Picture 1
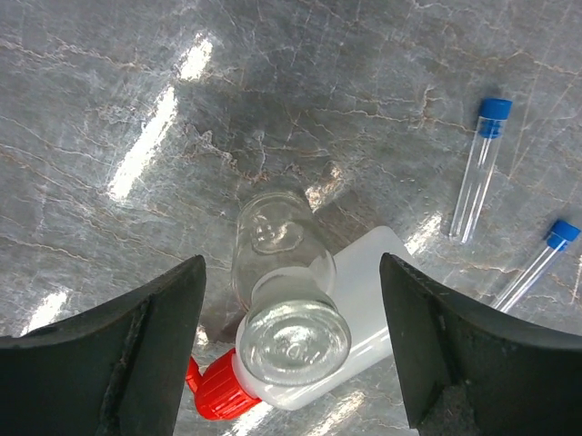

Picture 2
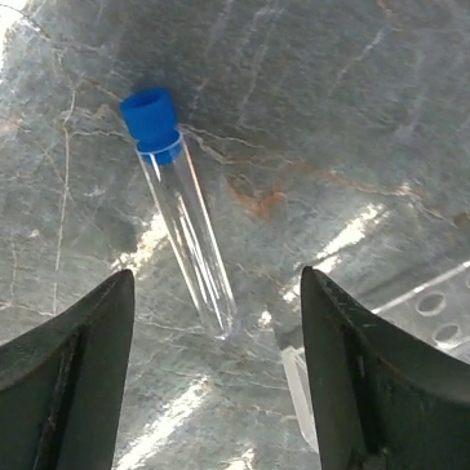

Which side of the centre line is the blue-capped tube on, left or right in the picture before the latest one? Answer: Right
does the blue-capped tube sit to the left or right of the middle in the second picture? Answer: Left
